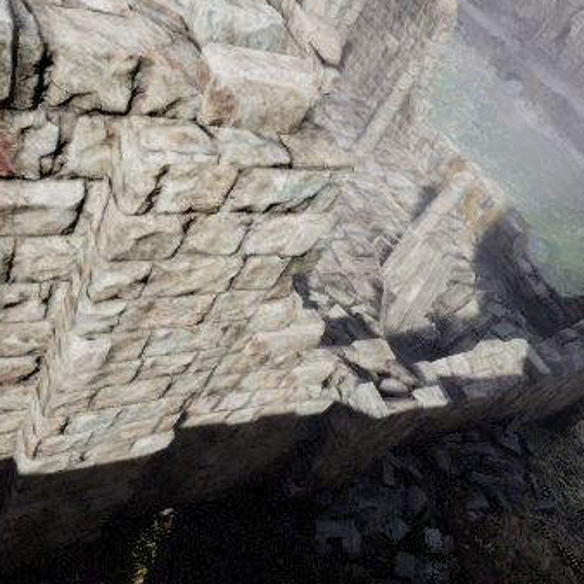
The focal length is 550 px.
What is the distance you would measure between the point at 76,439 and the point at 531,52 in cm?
5097

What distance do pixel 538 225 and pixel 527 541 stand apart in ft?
68.6

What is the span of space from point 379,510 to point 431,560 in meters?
1.10

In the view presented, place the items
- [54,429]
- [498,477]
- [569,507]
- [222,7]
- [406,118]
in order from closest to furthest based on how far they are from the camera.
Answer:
[222,7] < [54,429] < [498,477] < [569,507] < [406,118]

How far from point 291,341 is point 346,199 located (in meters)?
11.4

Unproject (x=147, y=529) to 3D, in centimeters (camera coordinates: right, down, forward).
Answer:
(-215, 348, 814)

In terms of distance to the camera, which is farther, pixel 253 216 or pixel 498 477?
pixel 498 477

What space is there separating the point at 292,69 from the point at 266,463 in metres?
6.77

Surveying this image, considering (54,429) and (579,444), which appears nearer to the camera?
(54,429)

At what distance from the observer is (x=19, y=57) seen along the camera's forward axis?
2.10 m

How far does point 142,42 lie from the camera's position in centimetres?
241

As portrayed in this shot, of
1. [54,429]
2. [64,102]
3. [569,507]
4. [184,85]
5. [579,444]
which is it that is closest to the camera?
[64,102]

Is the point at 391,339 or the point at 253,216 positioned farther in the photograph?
the point at 391,339

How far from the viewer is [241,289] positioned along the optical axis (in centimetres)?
369

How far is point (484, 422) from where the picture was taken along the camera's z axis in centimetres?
1239

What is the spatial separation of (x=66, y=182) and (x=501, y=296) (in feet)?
49.0

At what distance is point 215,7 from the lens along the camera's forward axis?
2.88m

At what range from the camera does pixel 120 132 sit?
102 inches

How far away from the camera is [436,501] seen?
11.4 m

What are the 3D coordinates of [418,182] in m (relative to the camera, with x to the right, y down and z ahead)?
(4.17, -3.71, 18.90)

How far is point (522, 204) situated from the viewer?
30.3 meters

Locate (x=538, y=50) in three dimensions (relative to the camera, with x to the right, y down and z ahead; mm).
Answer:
(20017, -19915, 46828)

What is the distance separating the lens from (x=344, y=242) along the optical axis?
48.3 ft
